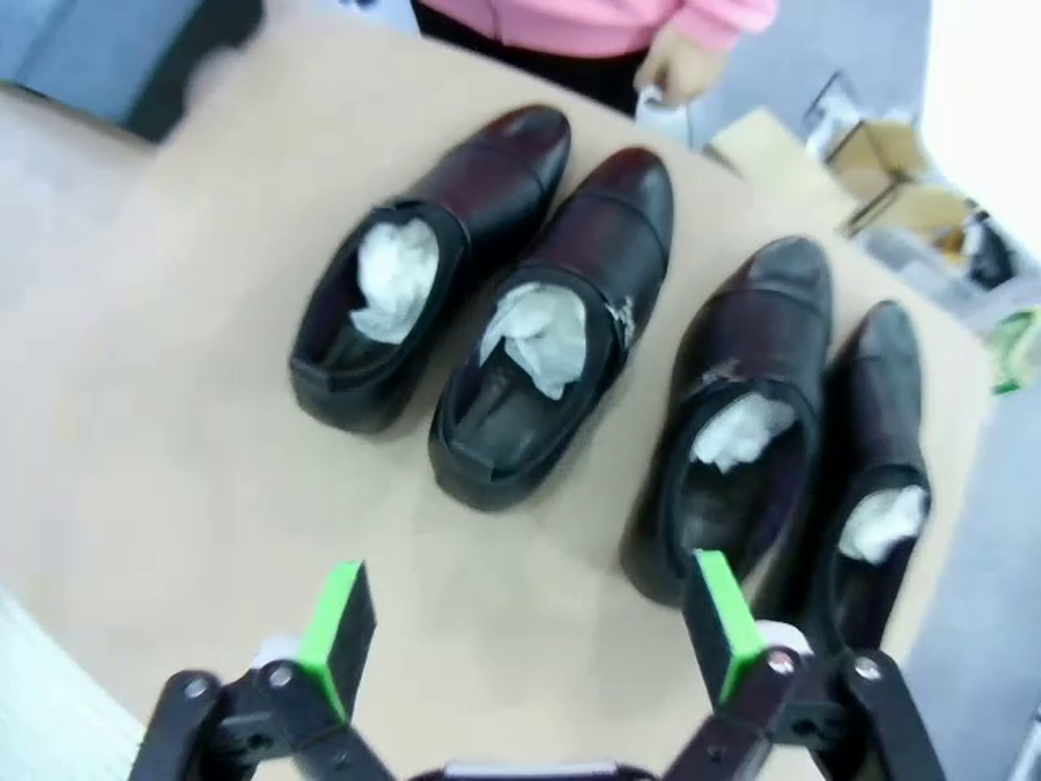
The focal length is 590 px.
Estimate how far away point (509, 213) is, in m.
0.34
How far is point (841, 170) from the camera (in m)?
1.28
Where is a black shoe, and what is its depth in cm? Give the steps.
Pixel: (482, 202)
Endpoints: (369, 213), (474, 292)
Size in pixels = sqrt((474 - 369)**2 + (292 - 213)**2) = 131 px
Real size ~ 7.6 cm
Distance = focal length * real size / size in pixels = 590 * 7.6 / 131 = 34.2 cm
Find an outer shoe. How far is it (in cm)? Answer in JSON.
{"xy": [830, 606], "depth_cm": 26.7}
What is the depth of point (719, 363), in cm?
31.8
